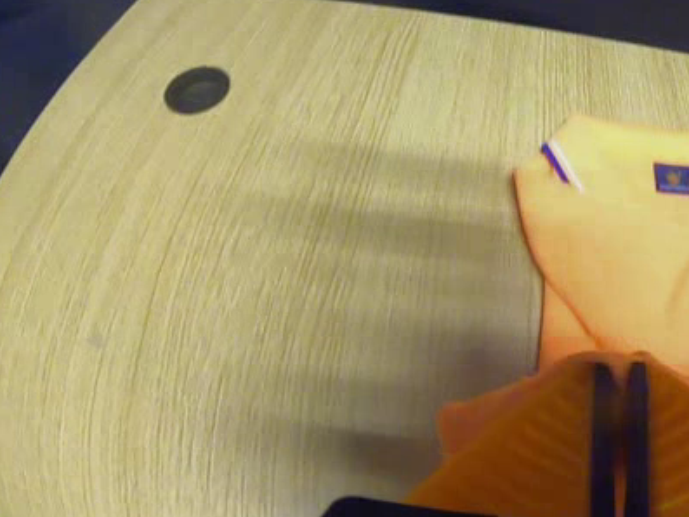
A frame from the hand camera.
What's the depth of the spot at (257, 99) in this frame in millimeters? No need to be exact. Reply in plain English. Answer: The camera is separated from the spot at (257, 99) by 440 mm.
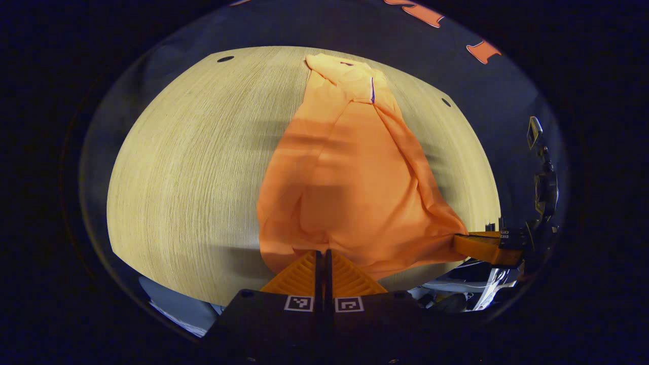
What's the depth of the spot at (399, 177) in this frame in millimeters? No need to be exact. Reply in plain English. Answer: The camera is separated from the spot at (399, 177) by 220 mm.
